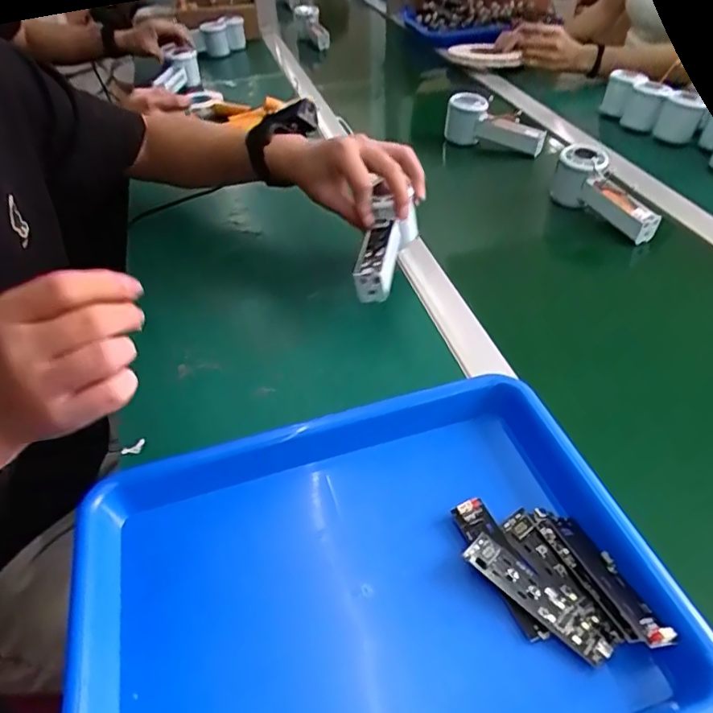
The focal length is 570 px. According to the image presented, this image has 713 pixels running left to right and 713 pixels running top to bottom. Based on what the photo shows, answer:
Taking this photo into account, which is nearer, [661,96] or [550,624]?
[550,624]

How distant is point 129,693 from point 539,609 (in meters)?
0.240

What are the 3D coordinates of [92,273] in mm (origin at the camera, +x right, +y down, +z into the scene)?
(-147, -46, 315)

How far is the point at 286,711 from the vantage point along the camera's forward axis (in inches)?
12.47

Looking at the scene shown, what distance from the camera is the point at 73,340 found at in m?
0.307

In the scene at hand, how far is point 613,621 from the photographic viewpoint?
0.321 meters

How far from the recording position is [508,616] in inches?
13.24

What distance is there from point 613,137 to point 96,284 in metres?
0.907

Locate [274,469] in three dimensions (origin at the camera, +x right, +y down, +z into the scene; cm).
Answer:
(-6.1, 8.4, 42.1)

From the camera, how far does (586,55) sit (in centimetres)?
106.1

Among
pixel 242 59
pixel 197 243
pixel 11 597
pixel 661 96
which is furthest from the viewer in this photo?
pixel 242 59

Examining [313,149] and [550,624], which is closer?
[550,624]

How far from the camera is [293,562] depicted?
0.376m

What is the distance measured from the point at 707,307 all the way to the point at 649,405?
190 mm

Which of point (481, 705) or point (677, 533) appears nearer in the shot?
point (481, 705)

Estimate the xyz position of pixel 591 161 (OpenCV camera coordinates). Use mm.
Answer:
(286, -238, 691)

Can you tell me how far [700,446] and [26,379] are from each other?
107.0cm

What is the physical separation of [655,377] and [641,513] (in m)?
0.262

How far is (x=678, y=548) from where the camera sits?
3.353ft

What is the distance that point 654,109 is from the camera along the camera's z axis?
0.877m

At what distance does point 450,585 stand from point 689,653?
5.14 inches

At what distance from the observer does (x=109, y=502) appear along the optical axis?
1.294 ft

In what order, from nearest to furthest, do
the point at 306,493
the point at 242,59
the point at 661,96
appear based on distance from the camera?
the point at 306,493, the point at 661,96, the point at 242,59
